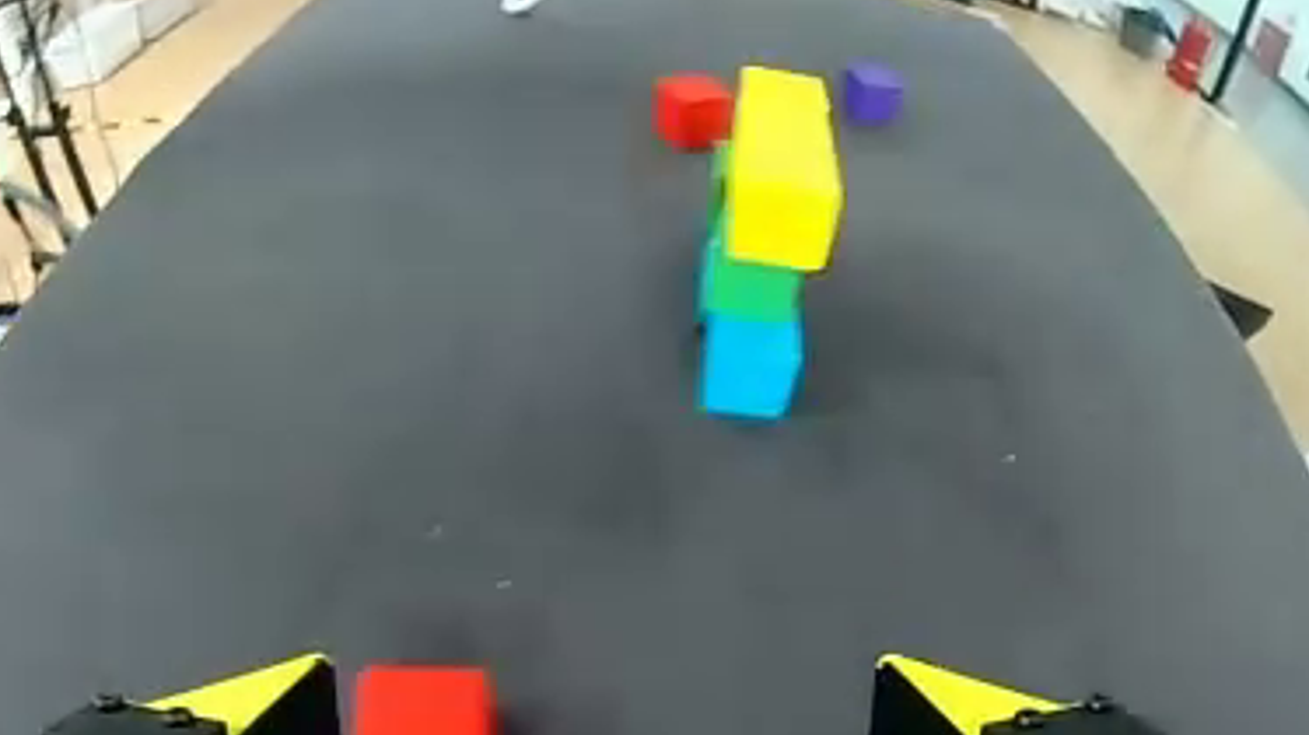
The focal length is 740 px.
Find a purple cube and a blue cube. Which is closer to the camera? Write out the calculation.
Purple cube: pixel (869, 85), depth ≈ 41.3 cm
Blue cube: pixel (754, 355), depth ≈ 24.8 cm
Compare the depths: 24.8 < 41.3
Closer: blue cube
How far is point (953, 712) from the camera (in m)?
0.08
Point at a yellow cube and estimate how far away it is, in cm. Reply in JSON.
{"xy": [785, 173], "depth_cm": 21.5}
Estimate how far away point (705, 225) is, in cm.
34.3
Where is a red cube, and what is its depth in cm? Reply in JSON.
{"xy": [418, 715], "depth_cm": 15.8}
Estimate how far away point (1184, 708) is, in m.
0.19
